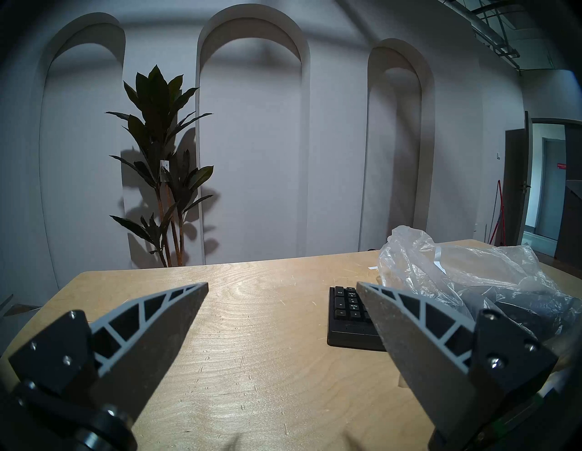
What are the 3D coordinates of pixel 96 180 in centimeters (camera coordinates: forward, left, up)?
(141.9, 138.2, 31.2)

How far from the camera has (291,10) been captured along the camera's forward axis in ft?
4.482

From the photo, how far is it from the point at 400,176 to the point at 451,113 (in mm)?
829

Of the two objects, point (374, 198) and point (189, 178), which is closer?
point (189, 178)

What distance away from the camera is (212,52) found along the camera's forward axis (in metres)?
1.466

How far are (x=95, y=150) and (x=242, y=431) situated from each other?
193.5 centimetres

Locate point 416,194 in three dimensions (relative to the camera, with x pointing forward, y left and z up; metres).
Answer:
(2.183, -1.345, 0.306)

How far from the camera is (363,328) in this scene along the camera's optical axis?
0.887ft

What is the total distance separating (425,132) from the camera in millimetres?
2006

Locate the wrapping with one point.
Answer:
(440, 271)

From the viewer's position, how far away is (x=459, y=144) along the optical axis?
2006mm

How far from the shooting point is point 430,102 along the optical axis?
1885 millimetres

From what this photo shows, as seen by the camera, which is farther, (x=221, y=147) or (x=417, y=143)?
(x=417, y=143)

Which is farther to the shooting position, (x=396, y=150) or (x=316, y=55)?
(x=396, y=150)

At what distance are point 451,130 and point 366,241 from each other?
1401 mm

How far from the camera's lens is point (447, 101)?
1874mm

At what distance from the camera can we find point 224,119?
160.1 centimetres

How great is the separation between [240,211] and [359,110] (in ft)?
4.069
